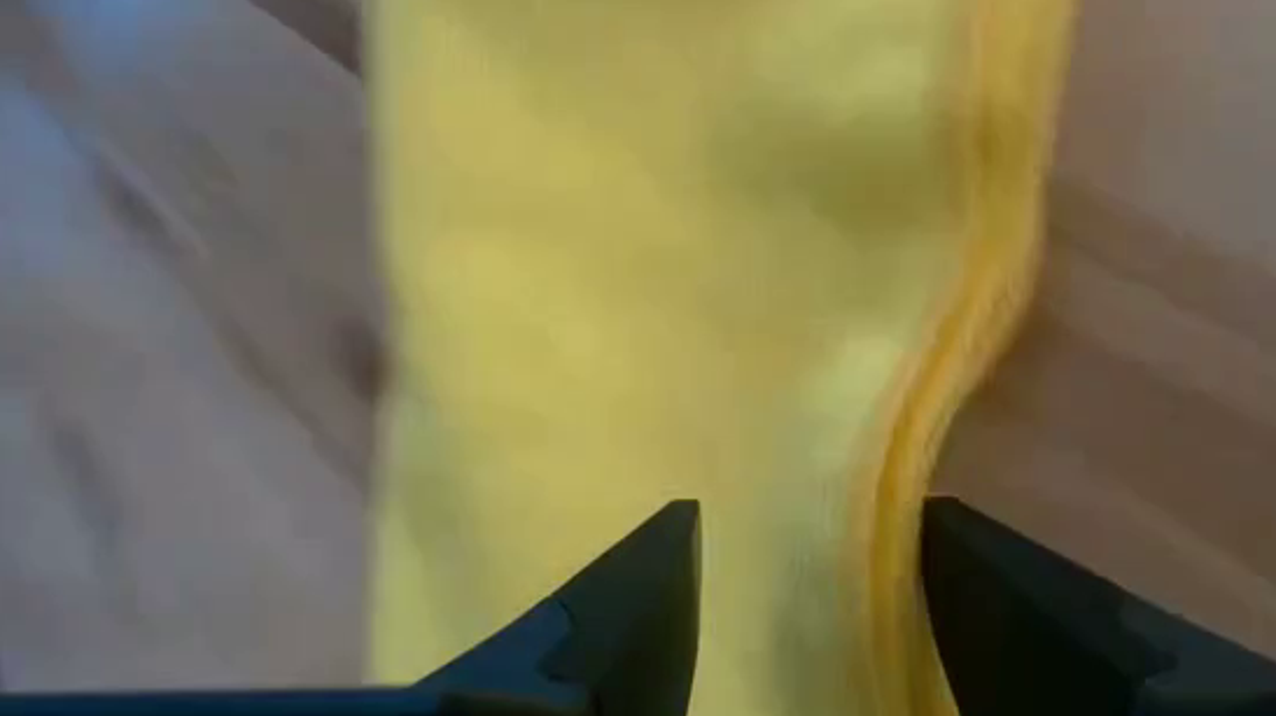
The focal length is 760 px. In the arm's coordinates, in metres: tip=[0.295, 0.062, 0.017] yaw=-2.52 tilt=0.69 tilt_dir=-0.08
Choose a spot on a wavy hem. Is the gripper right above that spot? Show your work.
Wavy hem: at (922, 423)
Spot straight below the gripper: (860, 522)
Offset right in the image ≈ 0.009 m
Offset up in the image ≈ 0.017 m
Image right, in the arm's axes = (cos(yaw), sin(yaw)) = (cos(-2.52), sin(-2.52)) = (-0.813, -0.582)
Image up, in the arm's axes = (-sin(yaw), cos(yaw)) = (0.582, -0.813)
Move = offset right · image right + offset up · image up = 0.009 · (-0.813, -0.582) + 0.017 · (0.582, -0.813) = (0.003, -0.019) m
New position = tip + move = (0.295, 0.062) + (0.003, -0.019) = (0.298, 0.043) m
Length of the move = √(0.003² + (-0.019)²) = 0.019 m
Lined up (within 0.02 m)? 0.019 < 0.02, so yes
